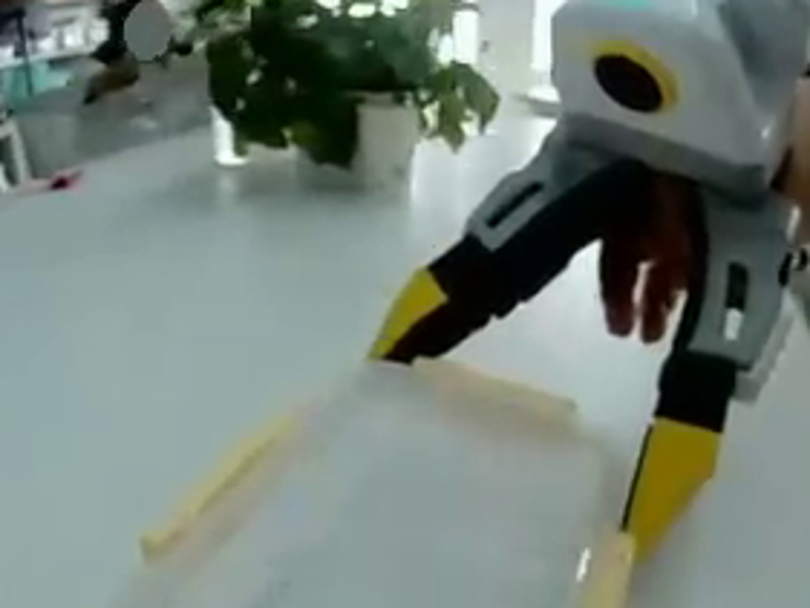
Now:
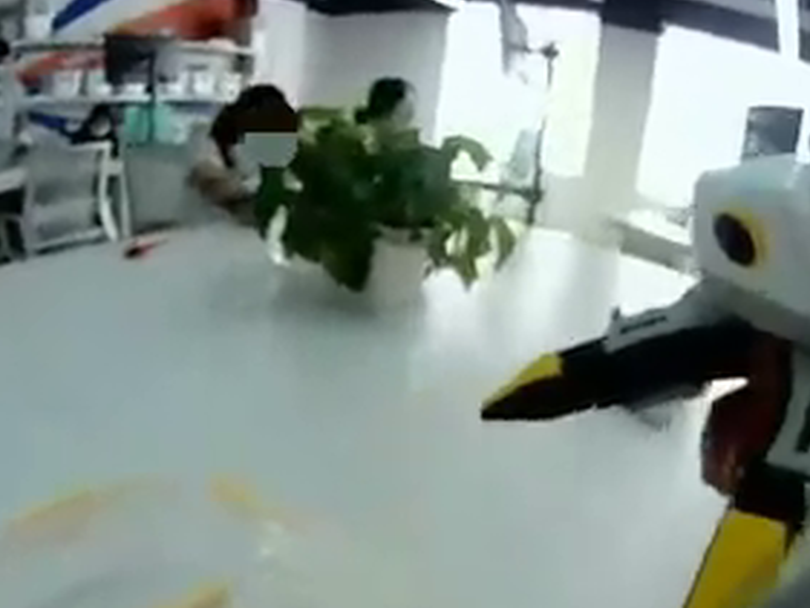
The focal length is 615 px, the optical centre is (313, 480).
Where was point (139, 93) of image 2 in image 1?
[10, 58]
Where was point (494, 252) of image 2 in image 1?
[477, 112]
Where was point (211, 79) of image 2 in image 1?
[81, 30]
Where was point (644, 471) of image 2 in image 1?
hidden
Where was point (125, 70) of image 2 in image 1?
out of view
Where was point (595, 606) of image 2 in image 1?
[777, 456]
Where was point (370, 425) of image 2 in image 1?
hidden
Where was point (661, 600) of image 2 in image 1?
out of view
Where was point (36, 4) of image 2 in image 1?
out of view
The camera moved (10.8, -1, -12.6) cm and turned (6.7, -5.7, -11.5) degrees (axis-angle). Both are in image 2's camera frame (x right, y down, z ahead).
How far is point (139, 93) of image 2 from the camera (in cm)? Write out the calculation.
Match in image 1: (10, 58)
Lens distortion: too large to triangulate
Depth by eye ≈ 387.1 cm
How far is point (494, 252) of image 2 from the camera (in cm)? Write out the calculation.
Match in image 1: (477, 112)
Lens distortion: too large to triangulate
Depth by eye ≈ 88.4 cm
